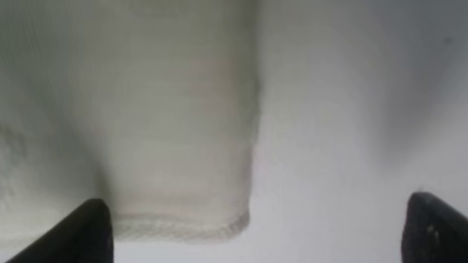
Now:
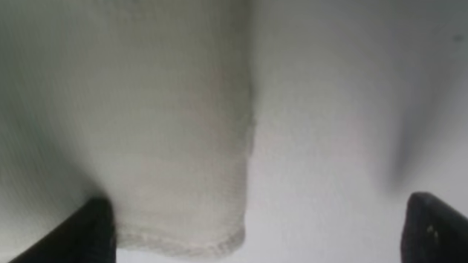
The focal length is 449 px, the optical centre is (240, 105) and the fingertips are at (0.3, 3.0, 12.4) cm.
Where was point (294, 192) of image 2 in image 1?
[296, 178]
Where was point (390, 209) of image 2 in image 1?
[386, 193]
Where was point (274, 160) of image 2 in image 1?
[277, 147]
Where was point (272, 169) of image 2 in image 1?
[275, 156]
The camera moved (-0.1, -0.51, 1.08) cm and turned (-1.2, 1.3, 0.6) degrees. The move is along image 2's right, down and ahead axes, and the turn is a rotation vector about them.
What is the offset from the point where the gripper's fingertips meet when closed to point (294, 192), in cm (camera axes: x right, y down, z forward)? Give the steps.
Same point in image 1: (296, 178)
Lens distortion: small
Corrected for the turn = (296, 178) rotated by (1.2, -1.3, -0.6) degrees = (286, 168)
Disparity in y = 168 - 192 = -24 px
Pixels from centre = 168 - 105 = 63 px
Depth = (focal length · move down - pixels from centre · move ahead) / disparity = (449 · (-0.51) - 63 · 1.08) / (-24) = (-228.99 - 68.04) / (-24) = -297.03 / (-24) = 12.4 cm
Right of the camera = (x - centre x) · depth / focal length = (294 - 240) · 12.4 / 449 = 1.5 cm
Down from the camera = (y - centre y) · depth / focal length = (192 - 105) · 12.4 / 449 = 2.4 cm
From the fingertips = (right, down, depth) - fingertips = (1.5, 2.4, 12.4) - (0.3, 3.0, 12.4) = (1.2, -0.6, 0.0) cm
Would the fingertips close on that exact spot? yes
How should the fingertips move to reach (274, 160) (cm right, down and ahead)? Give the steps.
Same point in image 1: (277, 147)
Lens distortion: small
Corrected for the turn = (277, 147) rotated by (1.2, -1.3, -0.6) degrees = (267, 137)
Disparity in y = 137 - 160 = -23 px
Pixels from centre = 137 - 105 = 32 px
Depth = (focal length · move down - pixels from centre · move ahead) / disparity = (449 · (-0.51) - 32 · 1.08) / (-23) = (-228.99 - 34.56) / (-23) = -263.55 / (-23) = 11.5 cm
Right of the camera = (x - centre x) · depth / focal length = (274 - 240) · 11.5 / 449 = 0.9 cm
Down from the camera = (y - centre y) · depth / focal length = (160 - 105) · 11.5 / 449 = 1.4 cm
From the fingertips = (right, down, depth) - fingertips = (0.9, 1.4, 11.5) - (0.3, 3.0, 12.4) = (0.6, -1.6, -0.9) cm
Would the fingertips close on that exact spot? no
